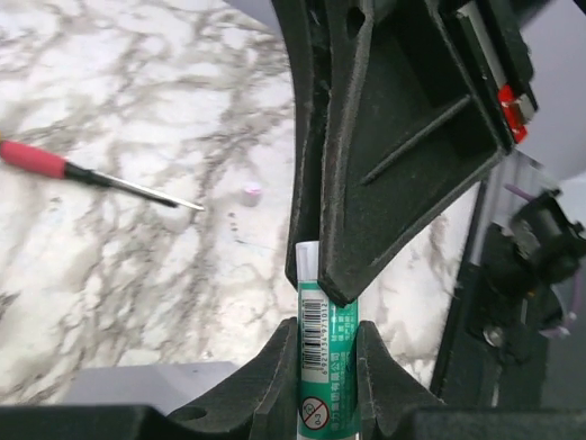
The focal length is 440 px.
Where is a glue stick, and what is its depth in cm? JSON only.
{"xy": [328, 326], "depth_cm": 13.1}
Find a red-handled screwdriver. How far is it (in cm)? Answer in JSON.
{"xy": [34, 160], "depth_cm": 41.7}
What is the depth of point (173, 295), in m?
0.42
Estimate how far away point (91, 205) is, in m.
0.43
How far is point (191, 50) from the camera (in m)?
0.61
